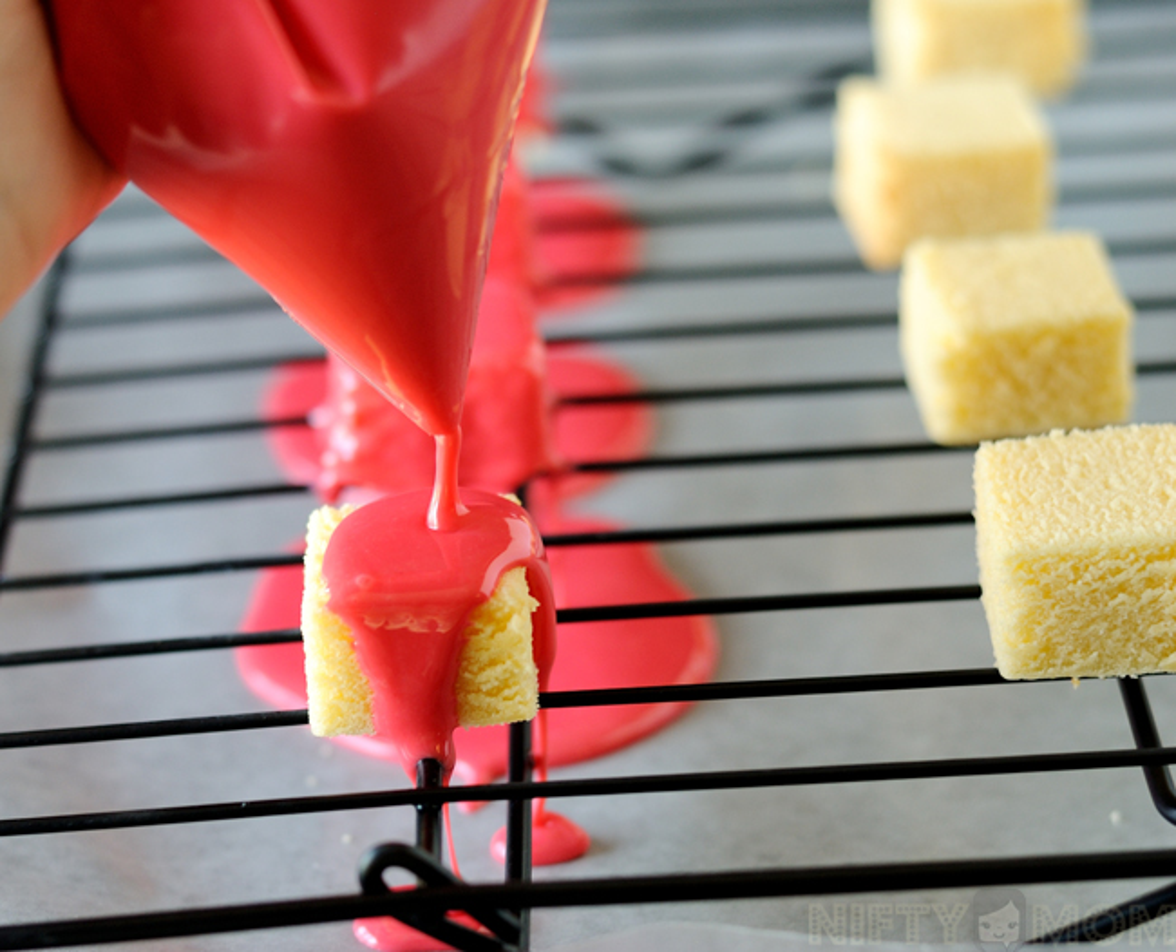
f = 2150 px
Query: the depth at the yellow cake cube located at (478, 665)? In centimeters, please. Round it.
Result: Somewhere near 26cm.
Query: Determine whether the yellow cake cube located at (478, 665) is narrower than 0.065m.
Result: Yes.
